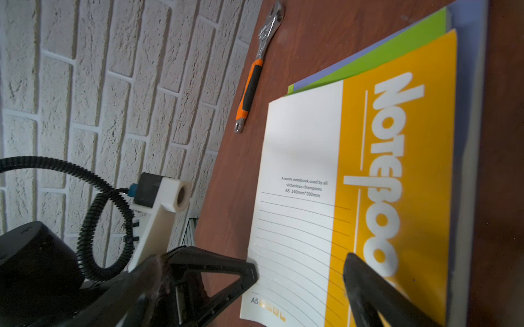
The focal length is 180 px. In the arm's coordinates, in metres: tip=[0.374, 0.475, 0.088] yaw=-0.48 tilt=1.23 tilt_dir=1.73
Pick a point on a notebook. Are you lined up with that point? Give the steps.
Notebook: at (300, 141)
Where the gripper would land if it went straight down: (339, 260)
Error right in the picture ~ -0.022 m
Error up in the picture ~ 0.097 m
Picture right, in the arm's axes = (cos(yaw), sin(yaw)) = (cos(-0.48), sin(-0.48)) = (0.887, -0.462)
Picture up, in the arm's axes = (-sin(yaw), cos(yaw)) = (0.462, 0.887)
Move = error right * picture right + error up * picture up = -0.022 * (0.887, -0.462) + 0.097 * (0.462, 0.887) = (0.025, 0.096) m
New position = tip + move = (0.374, 0.475) + (0.025, 0.096) = (0.399, 0.571) m
Length of the move = sqrt(0.025**2 + 0.096**2) = 0.099 m
Lined up (within 0.02 m)? 0.099 >= 0.02, so no
